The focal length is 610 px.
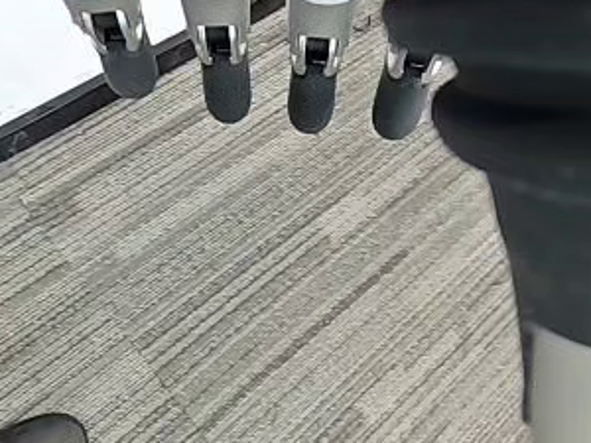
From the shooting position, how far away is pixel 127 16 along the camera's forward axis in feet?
0.496

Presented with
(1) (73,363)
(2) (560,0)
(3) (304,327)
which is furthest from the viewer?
(3) (304,327)

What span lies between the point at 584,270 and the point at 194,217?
0.599 m

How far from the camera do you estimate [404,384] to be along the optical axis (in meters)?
0.717

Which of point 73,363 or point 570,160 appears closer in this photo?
point 570,160

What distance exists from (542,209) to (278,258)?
0.621 metres

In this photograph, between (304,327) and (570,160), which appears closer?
(570,160)

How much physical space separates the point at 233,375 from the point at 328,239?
0.194 m

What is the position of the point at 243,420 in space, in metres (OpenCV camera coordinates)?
(-0.054, 0.205, 0.621)

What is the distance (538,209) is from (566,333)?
18 mm

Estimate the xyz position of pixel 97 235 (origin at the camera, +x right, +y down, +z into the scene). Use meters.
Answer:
(-0.196, 0.014, 0.603)

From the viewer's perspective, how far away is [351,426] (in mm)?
673

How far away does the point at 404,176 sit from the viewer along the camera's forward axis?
31.09 inches

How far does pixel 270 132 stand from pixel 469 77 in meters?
0.659

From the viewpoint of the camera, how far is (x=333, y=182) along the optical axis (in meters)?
0.741

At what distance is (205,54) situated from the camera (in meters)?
0.178

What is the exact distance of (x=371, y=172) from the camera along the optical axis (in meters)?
0.769

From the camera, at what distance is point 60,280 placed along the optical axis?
1.892 ft

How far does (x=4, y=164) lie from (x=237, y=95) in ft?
1.538

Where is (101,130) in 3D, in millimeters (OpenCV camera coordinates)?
(-198, -92, 630)

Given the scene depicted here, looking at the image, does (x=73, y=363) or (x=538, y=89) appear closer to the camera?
(x=538, y=89)

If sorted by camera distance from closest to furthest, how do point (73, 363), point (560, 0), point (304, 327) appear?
point (560, 0), point (73, 363), point (304, 327)

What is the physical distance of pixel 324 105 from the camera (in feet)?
0.612
